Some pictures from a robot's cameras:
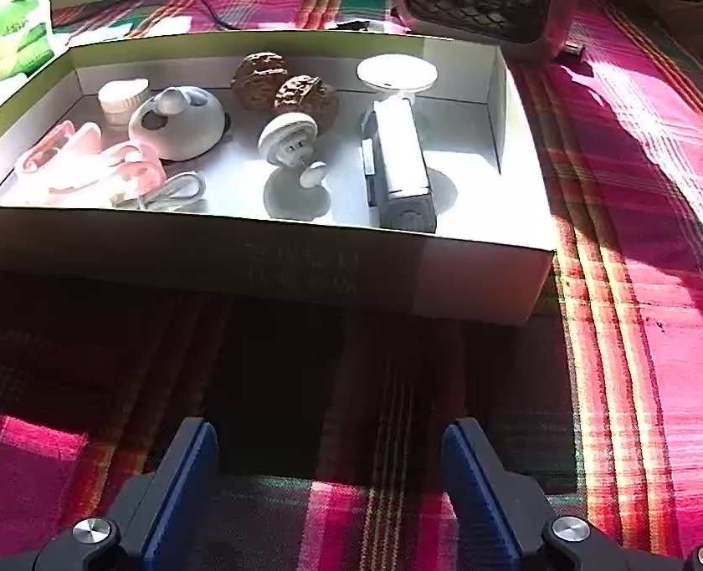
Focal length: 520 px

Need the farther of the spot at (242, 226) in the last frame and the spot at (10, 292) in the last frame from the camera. The spot at (10, 292) in the last frame
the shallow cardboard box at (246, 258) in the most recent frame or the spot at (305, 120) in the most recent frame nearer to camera The shallow cardboard box at (246, 258) in the most recent frame
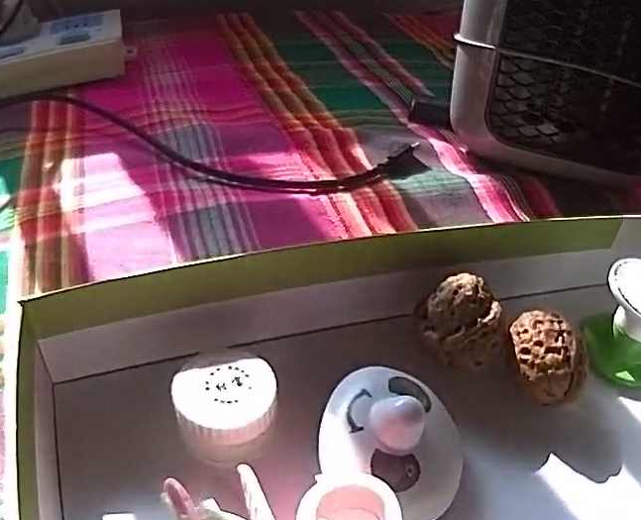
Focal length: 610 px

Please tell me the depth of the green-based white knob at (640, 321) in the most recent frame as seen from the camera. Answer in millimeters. 171 mm
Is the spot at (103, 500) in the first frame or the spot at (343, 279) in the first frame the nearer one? The spot at (103, 500) in the first frame
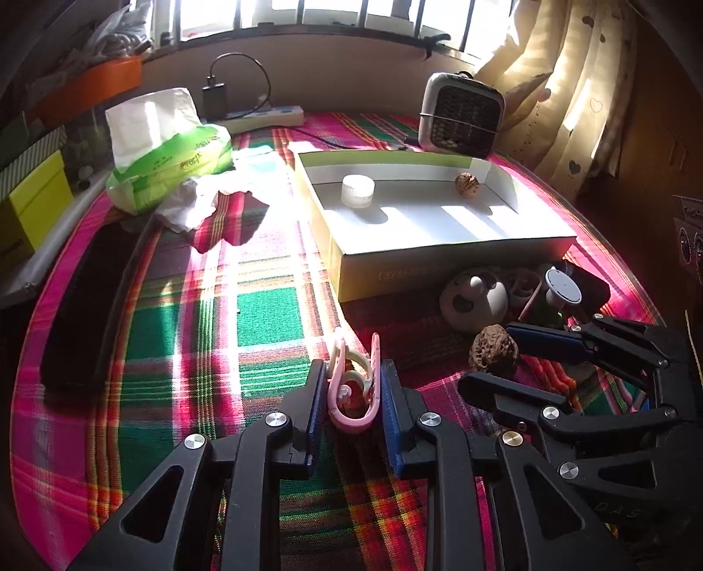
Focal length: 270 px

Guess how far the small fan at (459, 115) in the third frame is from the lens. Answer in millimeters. 286 mm
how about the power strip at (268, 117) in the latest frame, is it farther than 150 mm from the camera Yes
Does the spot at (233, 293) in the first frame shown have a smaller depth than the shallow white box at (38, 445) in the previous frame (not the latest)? No
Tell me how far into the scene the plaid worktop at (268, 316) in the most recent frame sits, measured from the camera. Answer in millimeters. 147 mm
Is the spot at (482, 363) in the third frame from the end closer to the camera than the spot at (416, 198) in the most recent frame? Yes
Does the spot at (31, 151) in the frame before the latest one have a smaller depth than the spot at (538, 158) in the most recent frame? Yes
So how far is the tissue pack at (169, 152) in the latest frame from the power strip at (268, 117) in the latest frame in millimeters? 221 mm
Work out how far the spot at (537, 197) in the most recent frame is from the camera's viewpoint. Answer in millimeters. 227 mm
